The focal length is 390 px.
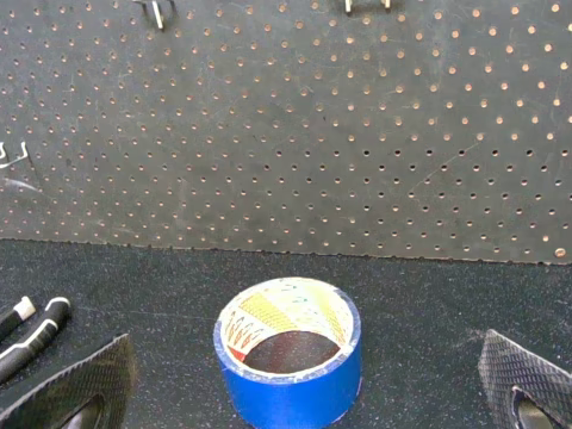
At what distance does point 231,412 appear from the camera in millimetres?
250

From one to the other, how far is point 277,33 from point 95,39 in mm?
163

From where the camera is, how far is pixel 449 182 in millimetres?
322

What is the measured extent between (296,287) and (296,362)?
0.181 feet

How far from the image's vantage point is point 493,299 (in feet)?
0.998

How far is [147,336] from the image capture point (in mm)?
317

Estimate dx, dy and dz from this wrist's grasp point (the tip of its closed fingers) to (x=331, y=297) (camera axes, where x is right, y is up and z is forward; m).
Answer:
(0.025, -0.024, 0.161)

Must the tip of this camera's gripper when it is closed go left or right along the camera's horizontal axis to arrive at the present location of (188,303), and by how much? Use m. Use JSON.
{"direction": "left", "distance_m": 0.090}

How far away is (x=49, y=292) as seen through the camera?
0.381 meters

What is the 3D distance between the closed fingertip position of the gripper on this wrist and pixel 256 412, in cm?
15.3

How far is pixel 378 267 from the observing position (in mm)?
357

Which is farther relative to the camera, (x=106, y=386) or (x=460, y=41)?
(x=460, y=41)

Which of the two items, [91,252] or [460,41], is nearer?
[460,41]

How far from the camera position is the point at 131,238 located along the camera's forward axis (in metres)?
0.432

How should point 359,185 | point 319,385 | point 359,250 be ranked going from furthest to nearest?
point 359,250 > point 359,185 > point 319,385

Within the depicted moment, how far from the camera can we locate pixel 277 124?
338 millimetres

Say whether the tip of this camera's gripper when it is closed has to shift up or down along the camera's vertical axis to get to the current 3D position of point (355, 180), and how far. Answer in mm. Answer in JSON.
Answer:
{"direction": "up", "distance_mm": 61}

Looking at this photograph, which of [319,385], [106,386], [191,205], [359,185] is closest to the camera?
[106,386]

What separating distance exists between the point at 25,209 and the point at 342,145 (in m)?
0.363

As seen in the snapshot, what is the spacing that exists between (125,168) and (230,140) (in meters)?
0.118

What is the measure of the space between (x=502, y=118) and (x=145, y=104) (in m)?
0.302

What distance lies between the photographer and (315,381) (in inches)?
8.15

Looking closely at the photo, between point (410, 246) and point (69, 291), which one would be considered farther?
point (69, 291)

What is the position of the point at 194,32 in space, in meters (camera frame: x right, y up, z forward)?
(-0.074, 0.148, 0.323)

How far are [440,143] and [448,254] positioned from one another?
0.105 m

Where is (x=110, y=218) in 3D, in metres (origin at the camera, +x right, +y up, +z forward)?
(-0.187, -0.005, 0.428)

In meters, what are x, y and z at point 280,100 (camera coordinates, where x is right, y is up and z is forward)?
(-0.004, 0.095, 0.329)
